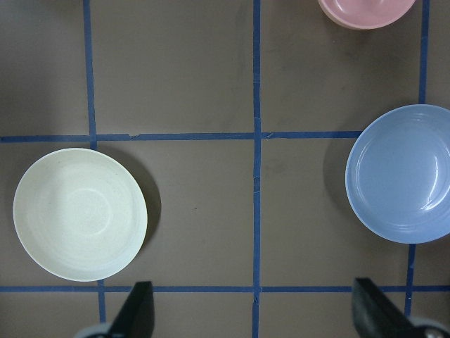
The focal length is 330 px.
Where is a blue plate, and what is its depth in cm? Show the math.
Location: (397, 170)
Edge pixels: (397, 108), (397, 241)
Size in the image = 241 − 108 = 133 px
Physical size ≈ 19.1 cm
Depth = focal length × physical size / size in the image = 330 × 19.1 / 133 = 47.4 cm
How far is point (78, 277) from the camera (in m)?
0.50
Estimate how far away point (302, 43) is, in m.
0.47
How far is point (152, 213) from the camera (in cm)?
50.3
